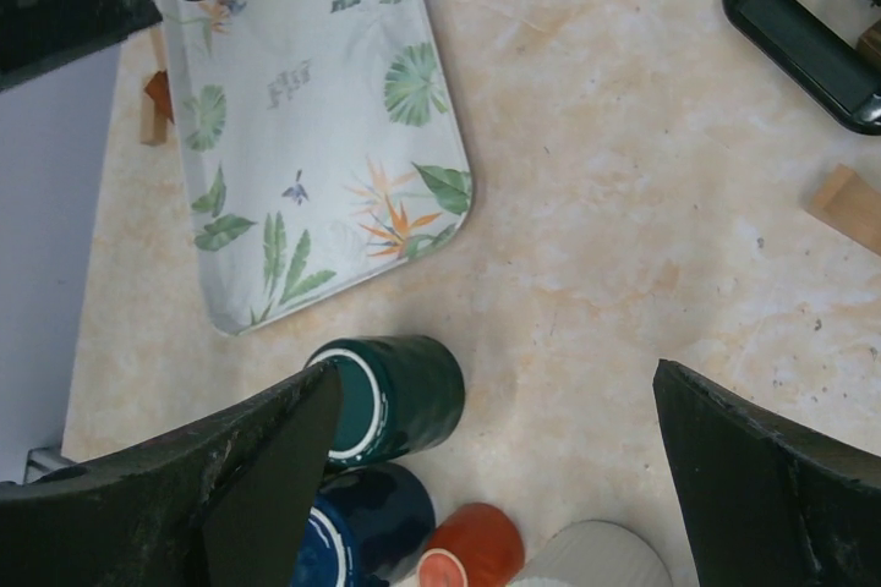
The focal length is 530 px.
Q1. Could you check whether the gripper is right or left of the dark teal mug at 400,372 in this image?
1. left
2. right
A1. 2. right

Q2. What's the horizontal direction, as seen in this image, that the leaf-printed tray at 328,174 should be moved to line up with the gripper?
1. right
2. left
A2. 1. right

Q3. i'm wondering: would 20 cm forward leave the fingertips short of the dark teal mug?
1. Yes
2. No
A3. 2. No

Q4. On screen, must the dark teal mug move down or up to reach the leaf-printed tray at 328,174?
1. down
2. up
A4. 2. up

